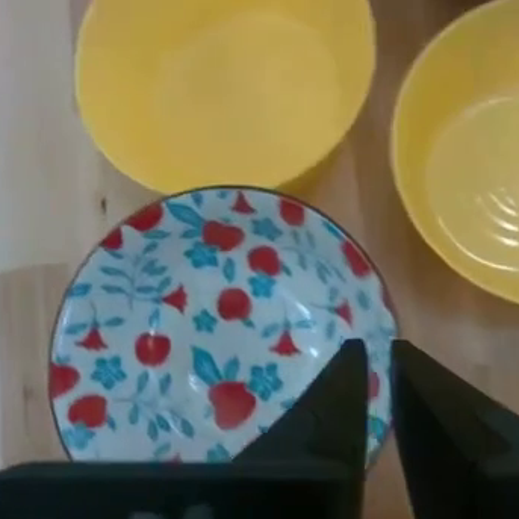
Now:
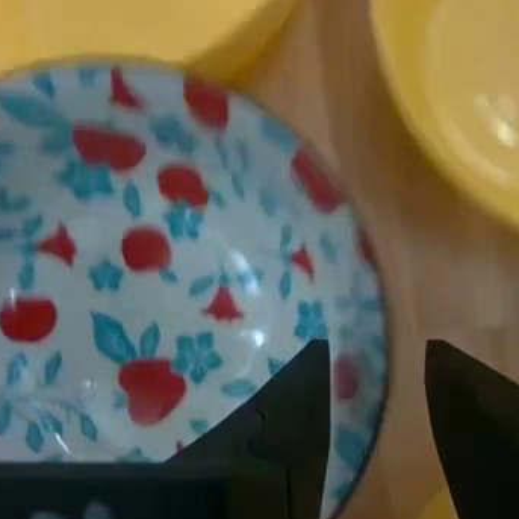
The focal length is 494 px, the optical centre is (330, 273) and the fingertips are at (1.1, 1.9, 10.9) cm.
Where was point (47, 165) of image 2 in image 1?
[182, 246]
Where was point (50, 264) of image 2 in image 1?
[170, 311]
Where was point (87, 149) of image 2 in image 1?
[208, 236]
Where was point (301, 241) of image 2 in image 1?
[344, 298]
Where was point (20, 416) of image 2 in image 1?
[144, 415]
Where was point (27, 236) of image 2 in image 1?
[159, 292]
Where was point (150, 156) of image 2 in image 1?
[246, 242]
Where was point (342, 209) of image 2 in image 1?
[373, 276]
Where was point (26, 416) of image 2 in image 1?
[148, 416]
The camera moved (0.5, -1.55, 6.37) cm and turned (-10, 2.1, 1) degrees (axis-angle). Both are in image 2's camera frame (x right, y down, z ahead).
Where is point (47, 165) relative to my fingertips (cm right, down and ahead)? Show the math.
Match in image 1: (182, 246)
Lens distortion: small
Without the rotation = (182, 246) rotated by (10, -2.1, -1) degrees = (157, 160)
Shift in x = 157 - 47 = 110 px
Pixels from centre = 157 - 330 = -173 px
Depth = (focal length × move right - pixels from centre × move ahead) / shift = (494 × 0.5 - (-173) × 6.37) / 110 = (247 - (-1102.01)) / 110 = 1349.01 / 110 = 12.3 cm
Right of the camera = (x - centre x) × depth / focal length = (47 - 330) × 12.3 / 494 = -7.0 cm
Down from the camera = (y - centre y) × depth / focal length = (165 - 273) × 12.3 / 494 = -2.7 cm
From the fingertips = (right, down, depth) - fingertips = (-7.0, -2.7, 12.3) - (1.1, 1.9, 10.9) = (-8.1, -4.6, 1.4) cm
Between the fingers? no
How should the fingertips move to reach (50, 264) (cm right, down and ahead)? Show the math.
Match in image 1: (170, 311)
Lens distortion: small
Without the rotation = (170, 311) rotated by (10, -2.1, -1) degrees = (149, 227)
Shift in x = 149 - 50 = 99 px
Pixels from centre = 149 - 330 = -181 px
Depth = (focal length × move right - pixels from centre × move ahead) / shift = (494 × 0.5 - (-181) × 6.37) / 99 = (247 - (-1152.97)) / 99 = 1399.97 / 99 = 14.1 cm
Right of the camera = (x - centre x) × depth / focal length = (50 - 330) × 14.1 / 494 = -8.0 cm
Down from the camera = (y - centre y) × depth / focal length = (264 - 273) × 14.1 / 494 = -0.3 cm
From the fingertips = (right, down, depth) - fingertips = (-8.0, -0.3, 14.1) - (1.1, 1.9, 10.9) = (-9.1, -2.2, 3.2) cm
Between the fingers? no
